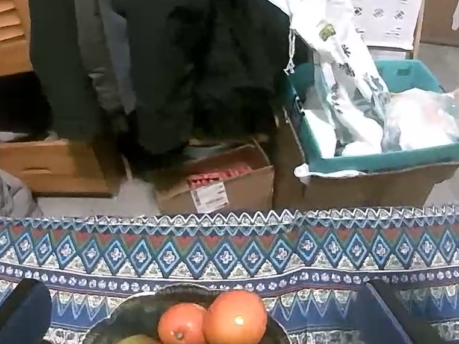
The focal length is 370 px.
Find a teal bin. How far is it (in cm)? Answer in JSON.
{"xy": [402, 73], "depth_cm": 74.1}
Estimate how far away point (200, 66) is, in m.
0.663
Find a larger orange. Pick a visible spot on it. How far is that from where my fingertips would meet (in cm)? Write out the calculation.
Where the fingertips would meet: at (200, 270), depth ≈ 13.1 cm
Larger orange: at (235, 321), depth ≈ 31.5 cm
Ahead = object depth - fingertip depth = 31.5 - 13.1 = 18.4 cm
Right of the fingertips ≈ 3.1 cm
Down from the fingertips ≈ 9.8 cm
Straight-line distance = sqrt(ahead^2 + right^2 + down^2) = sqrt(18.4^2 + 3.1^2 + 9.8^2) = 21.1 cm
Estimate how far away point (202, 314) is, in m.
0.367
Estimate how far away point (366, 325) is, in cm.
9.8
